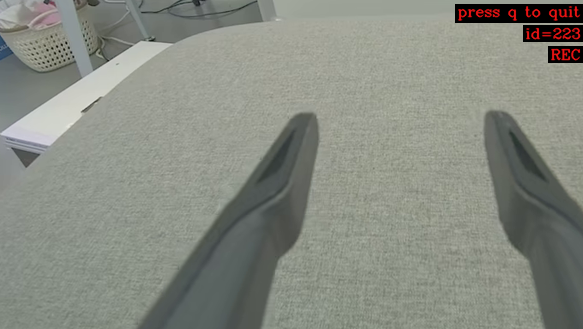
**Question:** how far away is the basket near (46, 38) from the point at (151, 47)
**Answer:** The real-world distance between the point at (151, 47) and the basket near (46, 38) is approximately 54.1 centimetres.

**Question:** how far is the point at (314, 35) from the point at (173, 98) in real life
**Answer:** The 3D distance between the point at (173, 98) and the point at (314, 35) comes to 15.0 centimetres.

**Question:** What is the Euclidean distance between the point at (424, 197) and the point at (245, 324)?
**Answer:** The vector from the point at (424, 197) to the point at (245, 324) has a length of 18.5 centimetres.

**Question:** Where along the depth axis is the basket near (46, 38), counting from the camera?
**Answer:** The image puts the basket near (46, 38) at a depth of 134.6 centimetres.

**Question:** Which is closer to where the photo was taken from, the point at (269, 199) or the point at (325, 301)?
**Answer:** In the comparison between the point at (269, 199) and the point at (325, 301), the closer to the camera is the point at (269, 199).

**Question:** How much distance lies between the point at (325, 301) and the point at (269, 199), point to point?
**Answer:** In the real scene, the point at (325, 301) and the point at (269, 199) are separated by 15.1 centimetres, point to point.

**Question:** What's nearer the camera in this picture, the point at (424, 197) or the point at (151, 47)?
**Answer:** Of the point at (424, 197) and the point at (151, 47), the one in front from the camera's view is the point at (424, 197).

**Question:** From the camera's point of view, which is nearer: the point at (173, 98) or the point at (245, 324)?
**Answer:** Of the point at (173, 98) and the point at (245, 324), the shallower in depth is the point at (245, 324).

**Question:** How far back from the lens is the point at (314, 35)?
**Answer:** From the lens, the point at (314, 35) is about 43.2 centimetres away.

